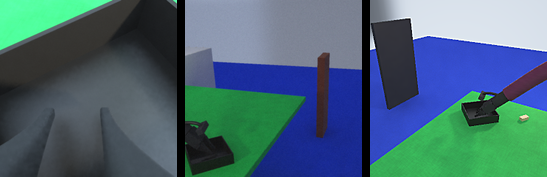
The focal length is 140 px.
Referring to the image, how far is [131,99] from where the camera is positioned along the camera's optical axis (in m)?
0.117

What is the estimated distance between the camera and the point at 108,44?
0.140m

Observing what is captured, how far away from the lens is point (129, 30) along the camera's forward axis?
0.143 m

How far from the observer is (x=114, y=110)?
0.377 ft

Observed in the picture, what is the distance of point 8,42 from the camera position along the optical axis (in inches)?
5.98

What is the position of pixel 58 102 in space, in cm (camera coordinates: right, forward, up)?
(-2.5, 12.0, -1.2)

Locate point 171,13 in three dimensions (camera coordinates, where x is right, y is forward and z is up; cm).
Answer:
(6.0, 10.4, 5.4)

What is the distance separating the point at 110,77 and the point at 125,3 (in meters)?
0.059

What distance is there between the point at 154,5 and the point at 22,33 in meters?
0.131

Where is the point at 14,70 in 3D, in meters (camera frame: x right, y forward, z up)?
(-0.056, 0.109, 0.014)

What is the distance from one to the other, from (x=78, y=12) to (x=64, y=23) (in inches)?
3.00

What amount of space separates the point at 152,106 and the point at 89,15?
0.084 m

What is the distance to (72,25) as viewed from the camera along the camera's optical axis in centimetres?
10.2

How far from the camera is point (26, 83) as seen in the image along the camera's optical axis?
12.8 centimetres

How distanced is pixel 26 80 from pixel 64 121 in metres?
0.050

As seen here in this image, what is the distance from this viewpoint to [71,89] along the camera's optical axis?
12.4 centimetres

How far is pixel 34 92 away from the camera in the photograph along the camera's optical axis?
125mm
